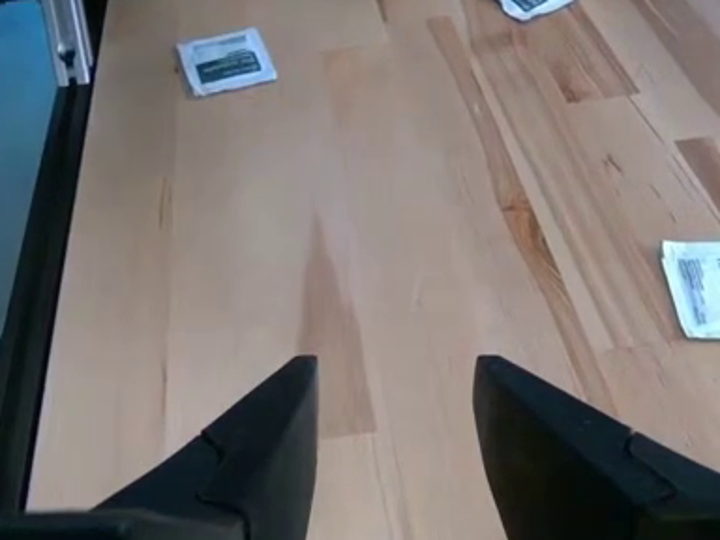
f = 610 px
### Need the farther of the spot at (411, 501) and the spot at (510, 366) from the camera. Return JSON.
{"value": "spot at (411, 501)"}

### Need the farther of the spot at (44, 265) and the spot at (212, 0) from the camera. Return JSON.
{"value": "spot at (212, 0)"}

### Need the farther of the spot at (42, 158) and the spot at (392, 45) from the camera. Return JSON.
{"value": "spot at (392, 45)"}

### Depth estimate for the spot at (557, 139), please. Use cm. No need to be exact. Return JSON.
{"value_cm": 32}

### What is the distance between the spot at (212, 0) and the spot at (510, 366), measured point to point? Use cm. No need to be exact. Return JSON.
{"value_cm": 39}

